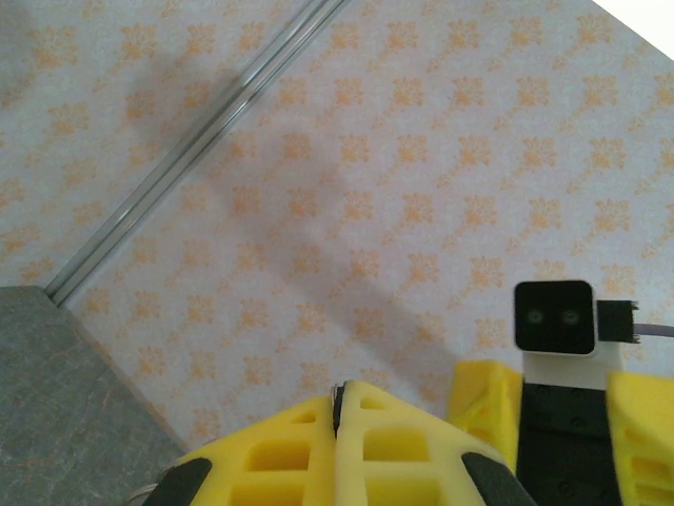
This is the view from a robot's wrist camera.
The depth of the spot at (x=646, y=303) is 0.600 m.
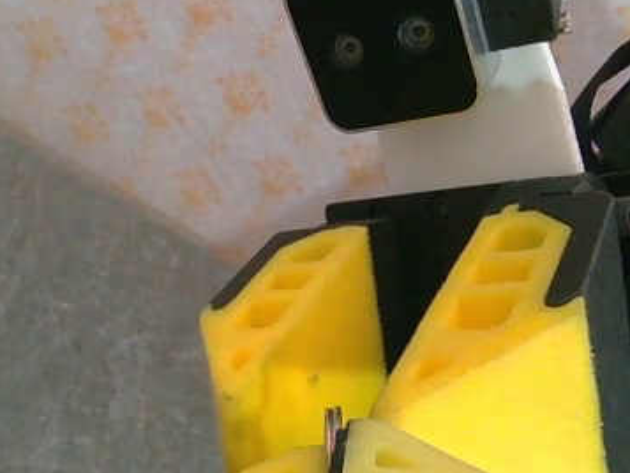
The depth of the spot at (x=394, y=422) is 0.094 m.
